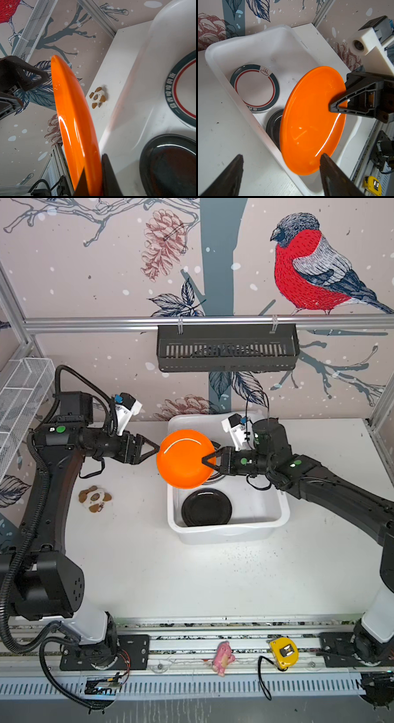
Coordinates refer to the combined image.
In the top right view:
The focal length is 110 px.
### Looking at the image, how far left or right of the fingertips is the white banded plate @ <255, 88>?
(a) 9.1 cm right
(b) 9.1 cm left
(b)

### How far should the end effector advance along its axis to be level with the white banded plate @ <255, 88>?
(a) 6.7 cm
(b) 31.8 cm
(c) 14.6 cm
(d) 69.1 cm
(b)

